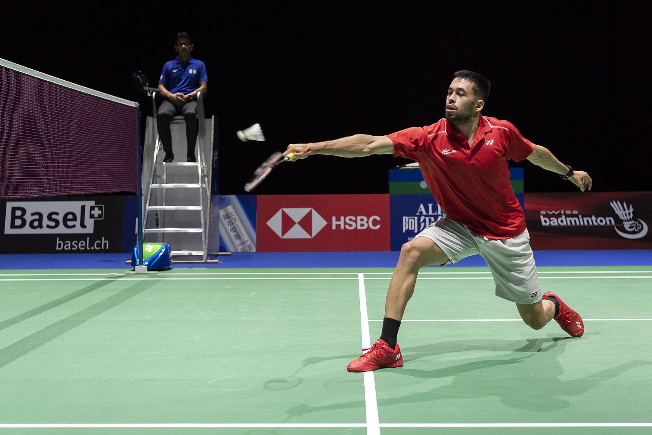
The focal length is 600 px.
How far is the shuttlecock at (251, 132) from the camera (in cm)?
330.5
